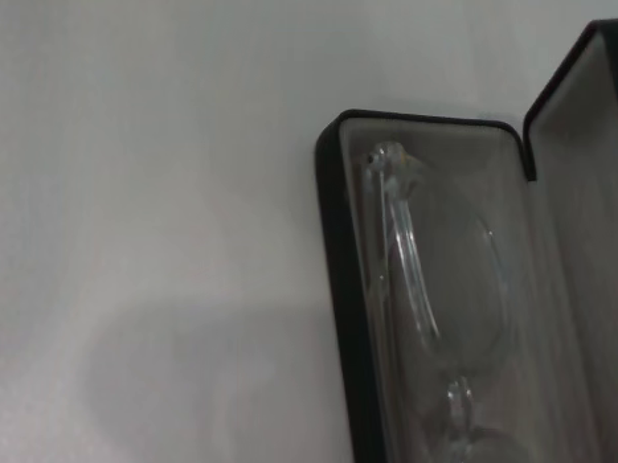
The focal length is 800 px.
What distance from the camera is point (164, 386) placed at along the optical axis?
0.196m

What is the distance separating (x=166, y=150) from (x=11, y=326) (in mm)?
61

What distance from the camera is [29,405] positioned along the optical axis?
0.182 metres

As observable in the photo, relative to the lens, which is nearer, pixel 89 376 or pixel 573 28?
pixel 89 376

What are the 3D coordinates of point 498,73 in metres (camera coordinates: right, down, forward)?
(0.064, -0.053, 0.274)

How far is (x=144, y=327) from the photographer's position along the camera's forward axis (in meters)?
0.198

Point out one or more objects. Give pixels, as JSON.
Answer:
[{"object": "clear glasses", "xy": [434, 316]}]

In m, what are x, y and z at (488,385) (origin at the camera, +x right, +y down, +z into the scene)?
(0.049, 0.042, 0.221)

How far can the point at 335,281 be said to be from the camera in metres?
0.220

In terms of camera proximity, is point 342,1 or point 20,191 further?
point 342,1

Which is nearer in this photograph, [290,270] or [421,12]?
[290,270]

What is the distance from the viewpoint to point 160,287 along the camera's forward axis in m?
0.203

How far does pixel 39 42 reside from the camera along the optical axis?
208mm

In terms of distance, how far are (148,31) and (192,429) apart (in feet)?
0.357

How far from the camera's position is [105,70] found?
0.213m

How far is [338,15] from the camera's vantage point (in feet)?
0.827

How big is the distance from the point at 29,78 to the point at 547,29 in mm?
181

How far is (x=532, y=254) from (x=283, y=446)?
9.3 cm
